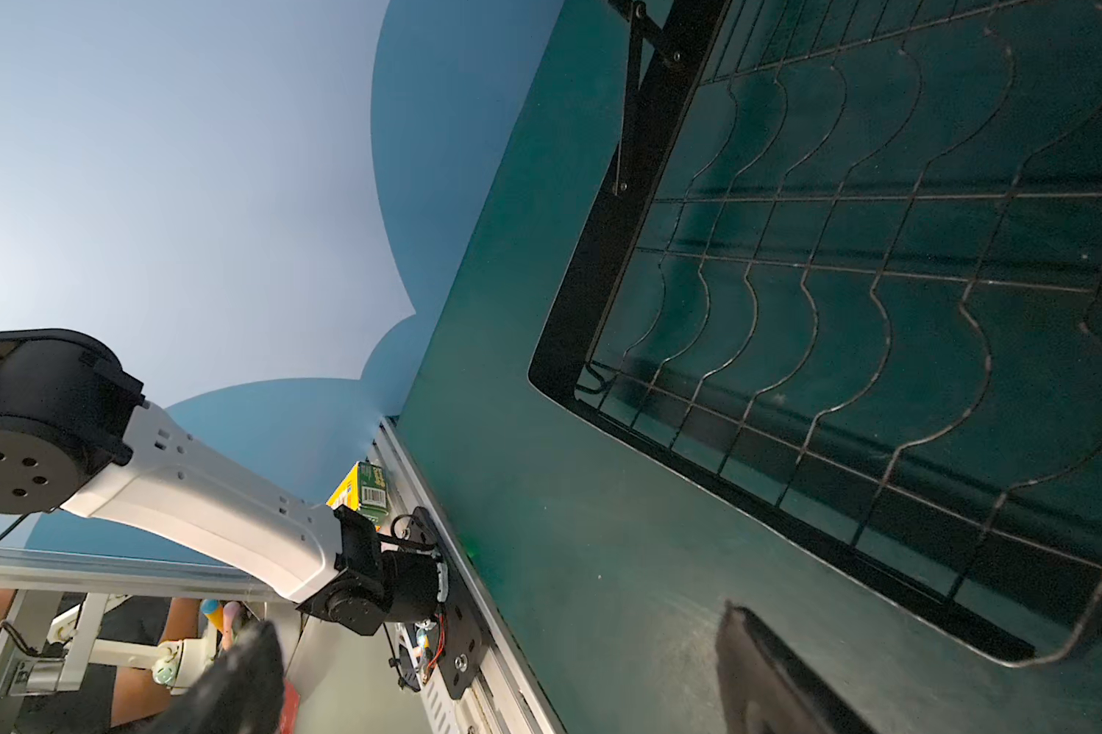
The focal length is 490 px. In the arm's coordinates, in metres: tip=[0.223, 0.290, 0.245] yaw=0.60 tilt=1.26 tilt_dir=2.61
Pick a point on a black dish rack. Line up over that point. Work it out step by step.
Black dish rack: at (872, 309)
Where the gripper would land: (916, 669)
Error right in the picture ≈ 0.044 m, ignoring height (the point only appears left of the landing spot because of the viewpoint)
Error up in the picture ≈ 0.151 m
Picture right, in the arm's axes = (cos(yaw), sin(yaw)) = (cos(0.60), sin(0.60)) = (0.825, 0.565)
Picture up, in the arm's axes = (-sin(yaw), cos(yaw)) = (-0.565, 0.825)
Move = error right × picture right + error up × picture up = 0.044 × (0.825, 0.565) + 0.151 × (-0.565, 0.825) = (-0.049, 0.149) m
New position = tip + move = (0.223, 0.290) + (-0.049, 0.149) = (0.174, 0.439) m
Distance to move = √((-0.049)² + 0.149²) = 0.157 m
Lined up before the move (within 0.02 m)? 0.157 ≥ 0.02, so no
